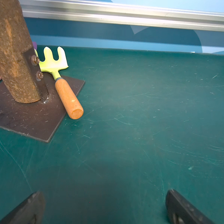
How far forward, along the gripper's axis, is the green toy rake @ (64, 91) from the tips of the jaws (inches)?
about 5.1 in
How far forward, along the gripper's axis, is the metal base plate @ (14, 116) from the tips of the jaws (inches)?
about 4.1 in
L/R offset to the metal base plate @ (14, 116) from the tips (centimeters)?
13.7 cm left
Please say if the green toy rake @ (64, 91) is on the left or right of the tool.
left
